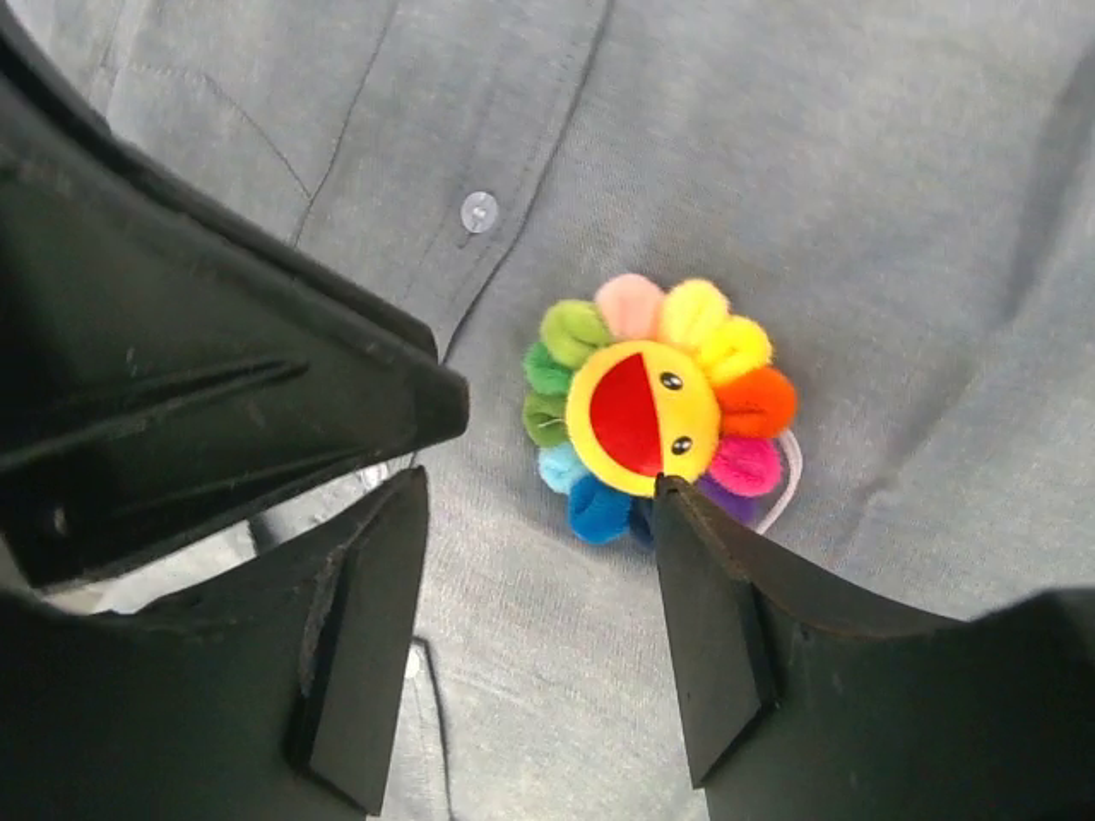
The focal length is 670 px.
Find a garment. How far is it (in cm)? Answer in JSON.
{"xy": [868, 166], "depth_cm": 15.2}
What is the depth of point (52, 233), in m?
0.096
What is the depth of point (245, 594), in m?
0.079
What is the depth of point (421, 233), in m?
0.196
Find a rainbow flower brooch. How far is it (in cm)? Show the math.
Pixel: (652, 383)
Edges: (525, 426), (789, 382)
Size in pixels = √((789 − 525)² + (426 − 382)²) = 268 px
True size ≈ 6.9 cm
Distance from the camera = focal length × true size ÷ size in pixels = 670 × 6.9 ÷ 268 = 17.2 cm
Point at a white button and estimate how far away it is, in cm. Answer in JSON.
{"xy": [481, 206], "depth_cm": 18.8}
